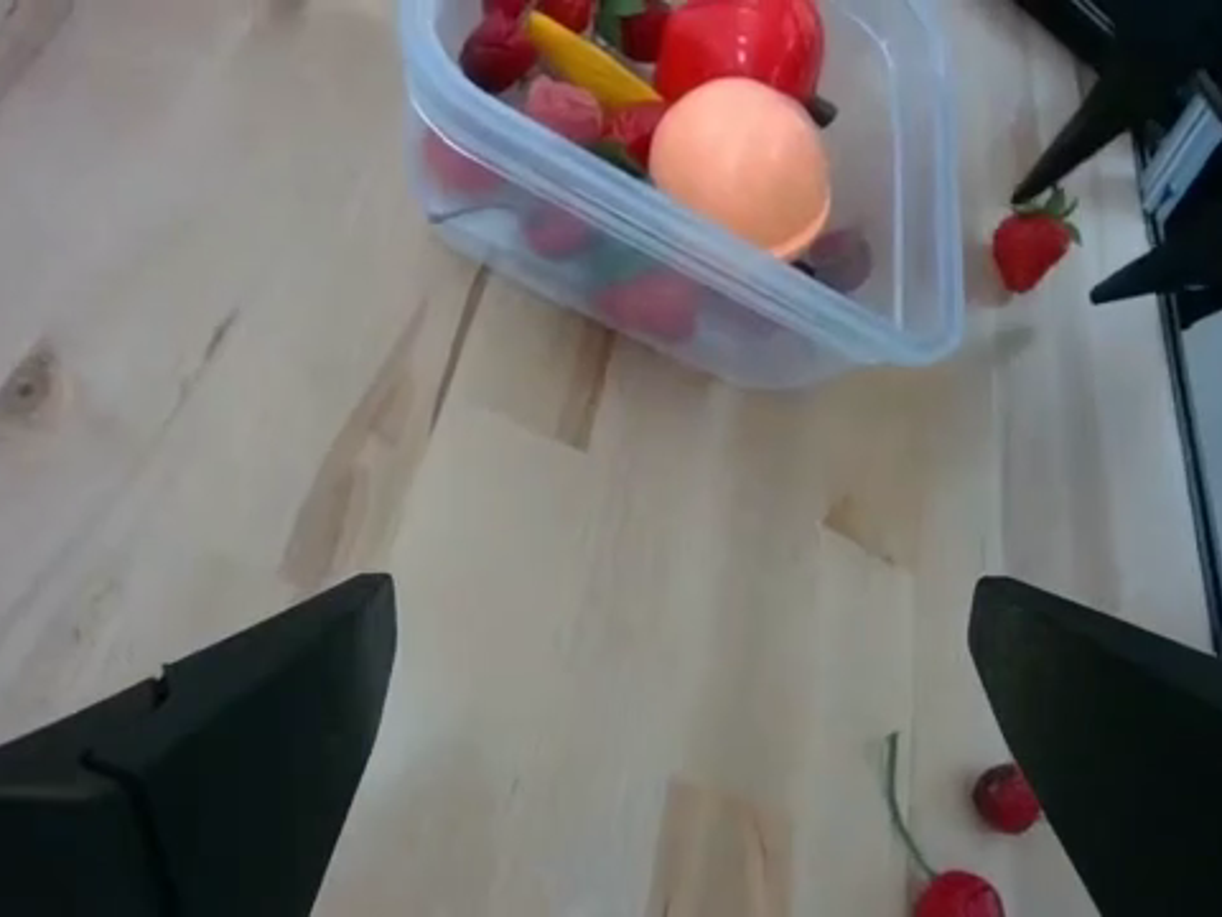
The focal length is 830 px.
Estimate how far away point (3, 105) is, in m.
0.19
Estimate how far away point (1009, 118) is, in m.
0.46
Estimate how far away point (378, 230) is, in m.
0.23
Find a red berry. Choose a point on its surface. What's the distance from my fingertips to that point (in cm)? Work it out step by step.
Where the fingertips would meet: at (689, 610), depth ≈ 11.0 cm
Red berry: at (1004, 798), depth ≈ 25.8 cm
Ahead = object depth − fingertip depth = 25.8 − 11.0 = 14.8 cm
Right of the fingertips ≈ 11.3 cm
Down from the fingertips ≈ 8.6 cm
Straight-line distance = √(ahead² + right² + down²) = √(14.8² + 11.3² + 8.6²) = 20.5 cm
